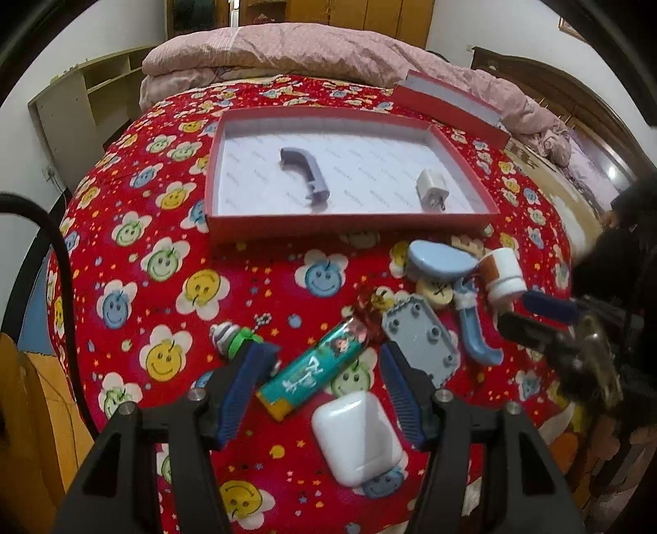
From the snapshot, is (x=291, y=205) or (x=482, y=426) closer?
(x=482, y=426)

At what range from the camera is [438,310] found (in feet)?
0.584

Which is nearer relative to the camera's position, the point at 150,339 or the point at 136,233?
the point at 150,339

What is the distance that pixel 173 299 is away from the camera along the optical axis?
6.28 inches

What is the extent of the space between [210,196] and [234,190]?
3.8 centimetres

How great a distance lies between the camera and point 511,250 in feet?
0.589

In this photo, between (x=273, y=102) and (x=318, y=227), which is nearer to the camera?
(x=318, y=227)

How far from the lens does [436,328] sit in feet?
0.552

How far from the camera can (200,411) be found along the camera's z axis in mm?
68

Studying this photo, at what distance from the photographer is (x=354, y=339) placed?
0.509 feet

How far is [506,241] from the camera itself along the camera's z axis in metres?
0.235

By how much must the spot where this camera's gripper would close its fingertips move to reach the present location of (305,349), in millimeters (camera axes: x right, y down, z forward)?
(-8, 9, 28)

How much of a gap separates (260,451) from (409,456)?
9.5 cm

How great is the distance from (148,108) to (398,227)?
874 mm

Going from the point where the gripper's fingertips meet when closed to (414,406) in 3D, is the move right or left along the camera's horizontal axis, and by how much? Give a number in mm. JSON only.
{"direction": "right", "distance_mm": 33}

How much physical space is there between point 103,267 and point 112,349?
0.240 feet

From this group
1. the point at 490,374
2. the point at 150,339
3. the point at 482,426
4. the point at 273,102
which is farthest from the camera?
the point at 273,102

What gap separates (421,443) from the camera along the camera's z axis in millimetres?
62

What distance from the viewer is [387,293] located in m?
0.181

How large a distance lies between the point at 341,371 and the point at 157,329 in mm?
129

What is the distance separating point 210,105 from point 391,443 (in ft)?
1.717

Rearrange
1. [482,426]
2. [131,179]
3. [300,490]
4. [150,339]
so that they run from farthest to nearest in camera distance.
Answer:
1. [131,179]
2. [150,339]
3. [300,490]
4. [482,426]

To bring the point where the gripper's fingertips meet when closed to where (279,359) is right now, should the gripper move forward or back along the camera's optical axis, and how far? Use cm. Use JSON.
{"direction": "forward", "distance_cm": 2.2}

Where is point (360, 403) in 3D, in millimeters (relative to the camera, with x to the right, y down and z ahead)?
(25, 71, 132)

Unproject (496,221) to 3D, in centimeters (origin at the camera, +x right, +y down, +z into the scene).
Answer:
(22.1, -7.4, 24.9)

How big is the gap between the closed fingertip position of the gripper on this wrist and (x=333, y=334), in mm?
27

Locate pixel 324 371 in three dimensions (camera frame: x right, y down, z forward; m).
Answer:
(0.004, 0.054, 0.144)
